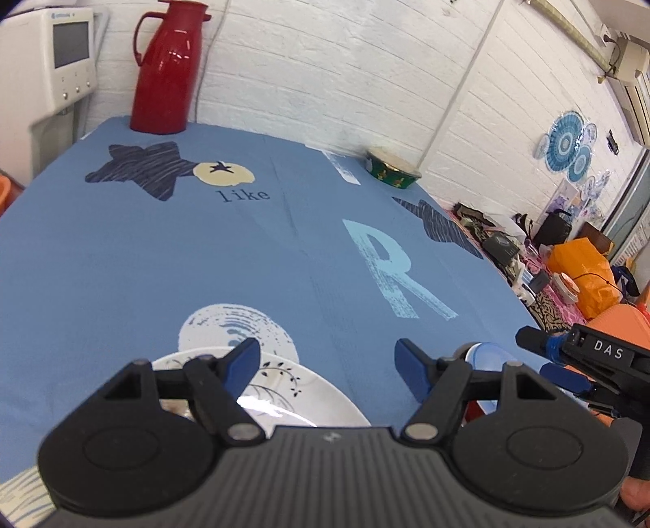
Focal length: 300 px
Query: The surface at (425, 179) closer than the surface at (339, 405)?
Result: no
Query: What is the depth value of the surface at (314, 18)? No need to be exact. Say it as you would aloud.
Result: five hundred twenty-six millimetres
Query: From where this photo was taken, how far away is the surface at (250, 255)? No need to be exact. Say it as you would aloud.
Result: three hundred thirty-four millimetres
Query: depth of the surface at (306, 67)
No need to be exact. Say it as you would aloud.
Result: six hundred twelve millimetres
